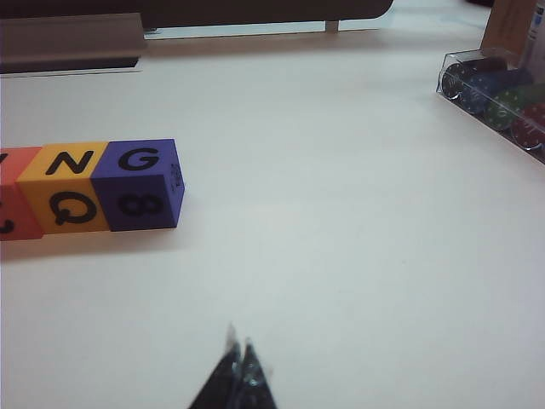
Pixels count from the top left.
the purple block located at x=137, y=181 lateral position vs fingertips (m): left 0.093
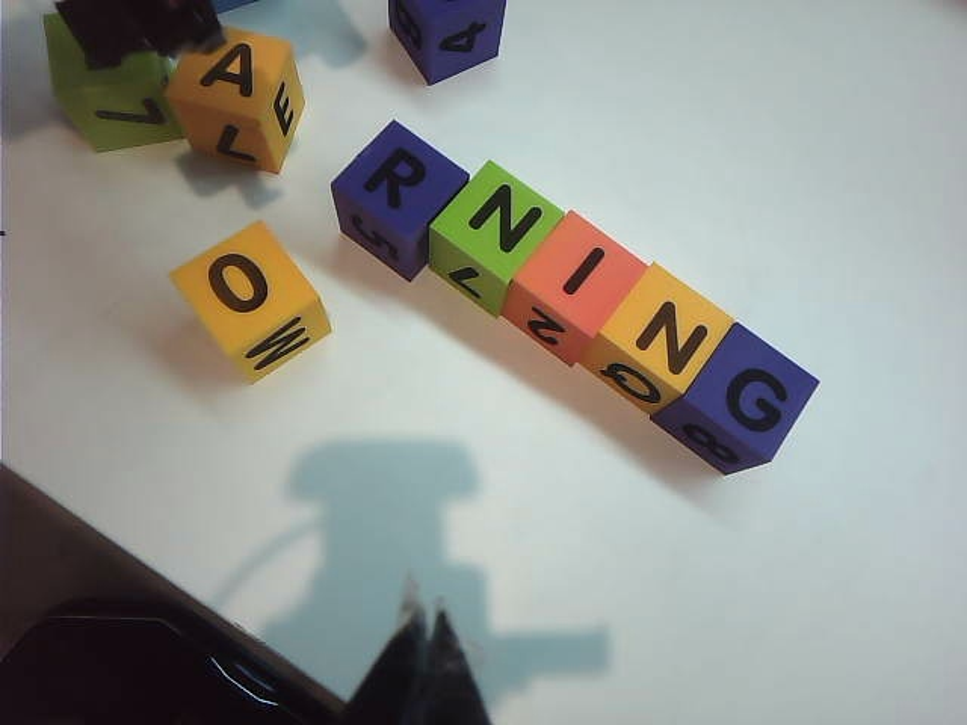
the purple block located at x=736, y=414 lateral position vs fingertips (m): right 0.116
